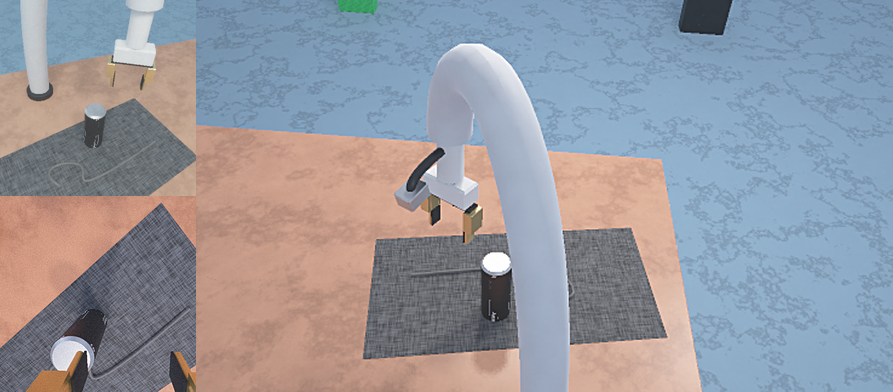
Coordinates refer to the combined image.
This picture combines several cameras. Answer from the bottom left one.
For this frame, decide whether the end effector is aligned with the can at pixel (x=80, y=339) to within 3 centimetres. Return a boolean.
false
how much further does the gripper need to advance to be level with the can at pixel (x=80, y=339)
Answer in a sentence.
Measured along the approach axis, the fingertips are short of the can at pixel (x=80, y=339) by 6 centimetres.
